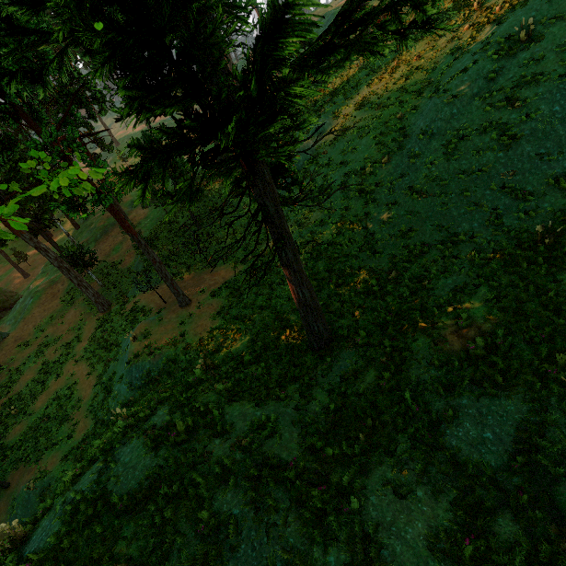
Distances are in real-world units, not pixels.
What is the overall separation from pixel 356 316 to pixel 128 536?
9842 mm

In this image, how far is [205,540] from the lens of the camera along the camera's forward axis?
5596mm

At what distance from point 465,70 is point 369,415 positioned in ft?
54.3

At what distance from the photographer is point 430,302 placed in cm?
1066

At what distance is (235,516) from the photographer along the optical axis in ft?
19.2

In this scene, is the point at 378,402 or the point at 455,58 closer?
the point at 378,402

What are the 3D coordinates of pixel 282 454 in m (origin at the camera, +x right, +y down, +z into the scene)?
(-0.02, 4.18, 7.12)

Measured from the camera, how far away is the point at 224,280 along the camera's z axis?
70.7 ft

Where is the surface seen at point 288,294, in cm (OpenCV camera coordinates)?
(30, 60, 1560)

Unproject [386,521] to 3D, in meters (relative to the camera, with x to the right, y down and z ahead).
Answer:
(1.89, 4.34, 5.28)

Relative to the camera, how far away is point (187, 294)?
22.4 meters

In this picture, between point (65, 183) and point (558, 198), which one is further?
point (558, 198)

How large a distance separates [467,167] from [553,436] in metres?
10.8

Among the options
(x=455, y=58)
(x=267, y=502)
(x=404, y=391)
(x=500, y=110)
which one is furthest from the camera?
(x=455, y=58)

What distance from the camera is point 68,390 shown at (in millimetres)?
21555

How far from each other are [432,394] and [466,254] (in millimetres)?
5886

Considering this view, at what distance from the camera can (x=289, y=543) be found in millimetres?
5225

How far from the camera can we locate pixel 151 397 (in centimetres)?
1297

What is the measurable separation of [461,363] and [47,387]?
90.8 ft

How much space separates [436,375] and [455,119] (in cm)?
1236

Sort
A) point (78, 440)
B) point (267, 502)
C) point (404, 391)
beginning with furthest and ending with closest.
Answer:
1. point (78, 440)
2. point (404, 391)
3. point (267, 502)

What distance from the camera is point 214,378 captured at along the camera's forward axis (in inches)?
456

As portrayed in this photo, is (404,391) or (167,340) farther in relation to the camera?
(167,340)
